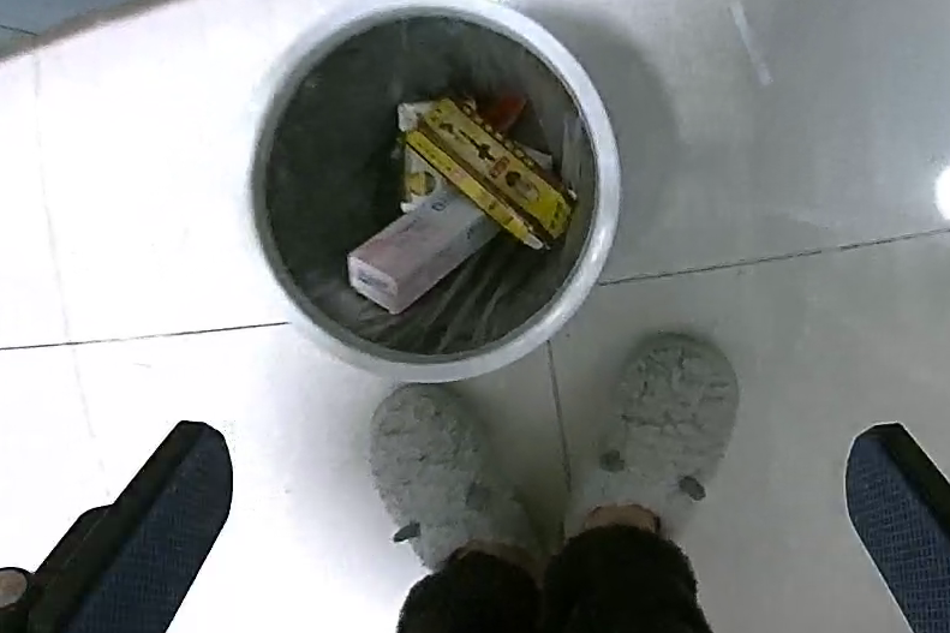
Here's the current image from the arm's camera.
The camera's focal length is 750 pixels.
**Can you estimate how wide the pale pink box @ (416, 249) actually is?**
about 5.8cm

**Please determine how far apart the round white trash bin @ (598, 171) and the yellow box @ (490, 171) are.**
about 15.4cm

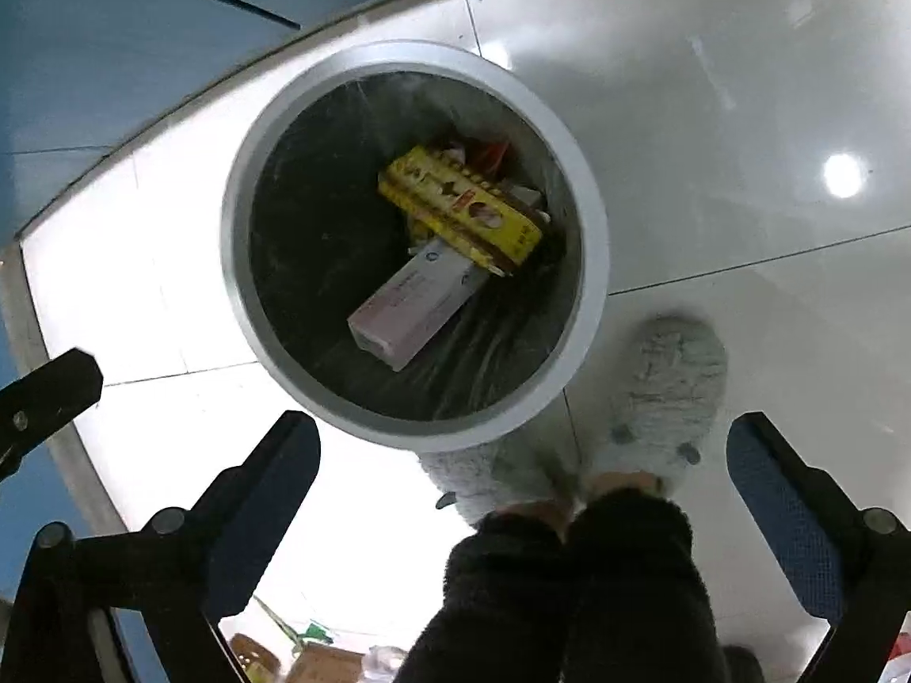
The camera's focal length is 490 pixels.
**Can you estimate how wide the pink-white box @ (414, 305) actually is?**
about 5.6cm

